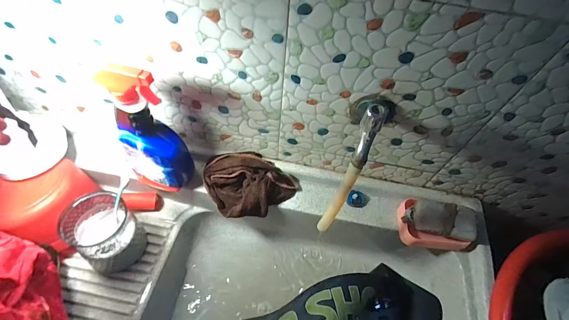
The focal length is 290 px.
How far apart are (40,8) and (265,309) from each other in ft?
2.098

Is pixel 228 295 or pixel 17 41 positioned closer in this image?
pixel 17 41

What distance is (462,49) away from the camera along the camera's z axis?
1.116 ft

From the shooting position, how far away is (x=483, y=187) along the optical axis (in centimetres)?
55.6

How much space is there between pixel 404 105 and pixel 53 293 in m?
0.605

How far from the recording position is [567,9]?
29.0cm

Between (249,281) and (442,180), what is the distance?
463 millimetres

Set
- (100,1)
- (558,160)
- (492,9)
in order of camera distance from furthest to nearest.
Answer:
(558,160) → (100,1) → (492,9)

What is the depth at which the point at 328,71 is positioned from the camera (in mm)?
400

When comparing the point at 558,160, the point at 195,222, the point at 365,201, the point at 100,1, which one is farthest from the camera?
the point at 195,222

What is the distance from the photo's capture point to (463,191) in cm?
57.6

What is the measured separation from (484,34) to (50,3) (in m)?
0.539

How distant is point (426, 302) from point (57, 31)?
2.633 ft

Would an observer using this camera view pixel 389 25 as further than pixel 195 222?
No

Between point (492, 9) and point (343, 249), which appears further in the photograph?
point (343, 249)

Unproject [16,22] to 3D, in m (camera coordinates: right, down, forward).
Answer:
(-0.393, -0.202, 0.432)

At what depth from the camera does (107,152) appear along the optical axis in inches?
25.43

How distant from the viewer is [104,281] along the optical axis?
54.2 cm

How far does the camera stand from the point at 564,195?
1.734 ft

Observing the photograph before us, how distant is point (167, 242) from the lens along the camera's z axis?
1.958 feet

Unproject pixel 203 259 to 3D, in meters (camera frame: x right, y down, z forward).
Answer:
(-0.186, 0.228, 0.673)

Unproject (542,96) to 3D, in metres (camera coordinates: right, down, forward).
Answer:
(0.325, -0.080, 0.370)

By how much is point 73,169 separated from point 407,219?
64.2 centimetres
